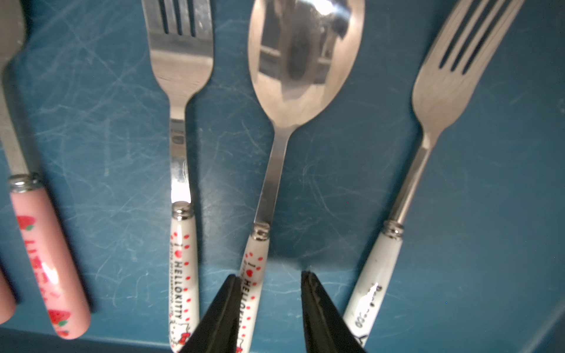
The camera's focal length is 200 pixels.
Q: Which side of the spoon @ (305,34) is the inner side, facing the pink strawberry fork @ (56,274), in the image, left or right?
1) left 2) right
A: 1
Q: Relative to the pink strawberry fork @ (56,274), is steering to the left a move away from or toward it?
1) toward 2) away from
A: 1
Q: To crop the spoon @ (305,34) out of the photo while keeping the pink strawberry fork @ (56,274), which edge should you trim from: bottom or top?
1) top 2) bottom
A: 1
